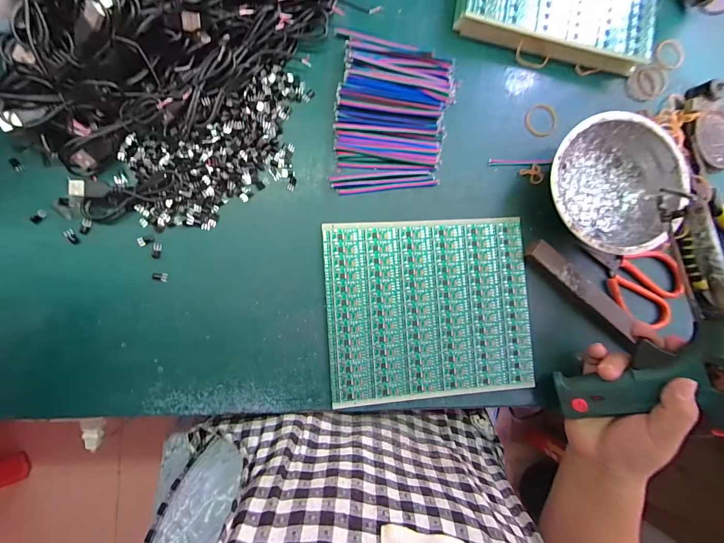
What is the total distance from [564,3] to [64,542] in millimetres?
1386

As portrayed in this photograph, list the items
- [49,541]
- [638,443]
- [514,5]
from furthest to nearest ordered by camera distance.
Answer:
[49,541] → [514,5] → [638,443]

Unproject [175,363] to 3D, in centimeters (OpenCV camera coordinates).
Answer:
(-15.9, 7.8, 28.3)

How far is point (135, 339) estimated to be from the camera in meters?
0.280

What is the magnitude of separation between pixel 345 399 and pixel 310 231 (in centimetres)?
15.5

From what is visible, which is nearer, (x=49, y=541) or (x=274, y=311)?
(x=274, y=311)

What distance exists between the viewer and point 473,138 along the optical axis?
328 millimetres

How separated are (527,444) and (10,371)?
116.2 centimetres

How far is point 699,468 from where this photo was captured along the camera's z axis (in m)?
0.672

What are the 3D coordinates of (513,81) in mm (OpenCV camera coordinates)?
(154, -194, 339)

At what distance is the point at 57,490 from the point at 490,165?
1208mm

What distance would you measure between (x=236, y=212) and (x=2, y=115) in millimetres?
167

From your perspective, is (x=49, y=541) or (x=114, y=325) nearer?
(x=114, y=325)

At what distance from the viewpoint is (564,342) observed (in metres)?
0.330

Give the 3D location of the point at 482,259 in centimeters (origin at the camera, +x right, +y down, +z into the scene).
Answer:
(11.7, -1.1, 32.2)

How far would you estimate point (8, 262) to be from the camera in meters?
0.270

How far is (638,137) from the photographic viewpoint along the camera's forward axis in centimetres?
31.0

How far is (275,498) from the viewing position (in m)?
0.213

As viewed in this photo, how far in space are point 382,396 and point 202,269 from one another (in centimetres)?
19.6

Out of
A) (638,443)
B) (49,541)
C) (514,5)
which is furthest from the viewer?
(49,541)

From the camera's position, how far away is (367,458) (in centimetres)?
26.3

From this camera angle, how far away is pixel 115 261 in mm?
281

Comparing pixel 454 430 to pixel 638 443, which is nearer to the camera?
pixel 638 443
